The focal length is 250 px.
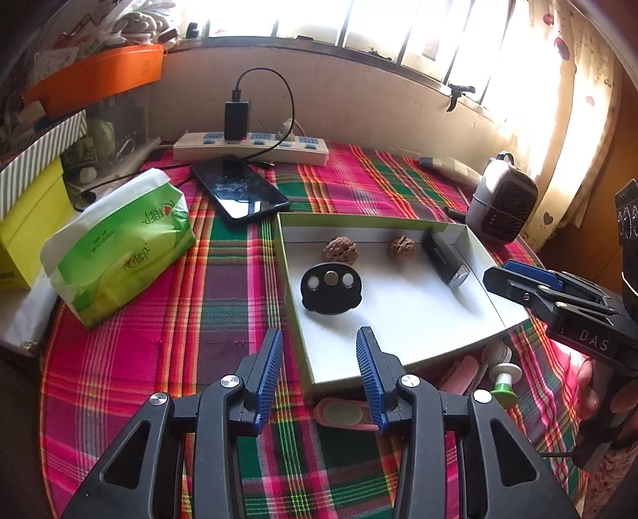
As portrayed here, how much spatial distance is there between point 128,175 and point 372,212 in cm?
37.2

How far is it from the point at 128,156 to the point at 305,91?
1.222 feet

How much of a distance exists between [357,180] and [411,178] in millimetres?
146

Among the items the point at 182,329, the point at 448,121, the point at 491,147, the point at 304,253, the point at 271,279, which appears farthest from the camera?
the point at 491,147

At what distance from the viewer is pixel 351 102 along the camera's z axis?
443 mm

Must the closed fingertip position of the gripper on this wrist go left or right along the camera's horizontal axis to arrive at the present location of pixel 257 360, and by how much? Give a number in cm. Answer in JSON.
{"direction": "left", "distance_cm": 2.4}

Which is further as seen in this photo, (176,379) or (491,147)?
(491,147)

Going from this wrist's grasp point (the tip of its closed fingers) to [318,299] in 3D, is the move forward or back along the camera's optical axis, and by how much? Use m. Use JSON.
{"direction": "forward", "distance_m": 0.048}

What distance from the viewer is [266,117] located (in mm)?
438

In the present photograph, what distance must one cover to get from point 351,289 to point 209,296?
0.365 feet

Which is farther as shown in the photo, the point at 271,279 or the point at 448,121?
the point at 448,121

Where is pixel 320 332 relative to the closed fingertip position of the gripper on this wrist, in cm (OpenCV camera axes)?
(0.2, 1.0, 4.7)

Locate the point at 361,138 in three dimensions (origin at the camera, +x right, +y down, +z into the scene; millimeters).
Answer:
(100, -314, 512)

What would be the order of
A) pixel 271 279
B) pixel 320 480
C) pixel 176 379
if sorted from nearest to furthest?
pixel 320 480, pixel 176 379, pixel 271 279

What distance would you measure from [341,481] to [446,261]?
8.80 inches

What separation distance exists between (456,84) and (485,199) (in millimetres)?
406

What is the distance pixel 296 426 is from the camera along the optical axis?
131mm

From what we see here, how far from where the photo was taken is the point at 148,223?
0.164 metres

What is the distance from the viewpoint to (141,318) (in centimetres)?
15.1

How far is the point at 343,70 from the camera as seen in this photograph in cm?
38.3

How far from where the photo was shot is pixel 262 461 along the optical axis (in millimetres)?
112

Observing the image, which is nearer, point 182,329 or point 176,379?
point 176,379

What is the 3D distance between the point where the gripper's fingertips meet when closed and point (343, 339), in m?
0.053

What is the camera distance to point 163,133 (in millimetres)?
387

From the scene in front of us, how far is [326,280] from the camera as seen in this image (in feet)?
0.589

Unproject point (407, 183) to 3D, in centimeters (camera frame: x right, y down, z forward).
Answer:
(16.3, -16.2, 41.1)

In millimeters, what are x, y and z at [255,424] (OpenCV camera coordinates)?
(-20, 48, 65)
